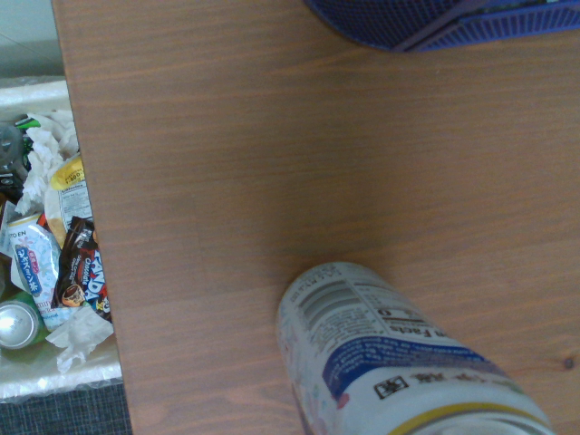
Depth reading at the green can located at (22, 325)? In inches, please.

25.3

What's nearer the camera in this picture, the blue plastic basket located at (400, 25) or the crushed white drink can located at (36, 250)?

blue plastic basket

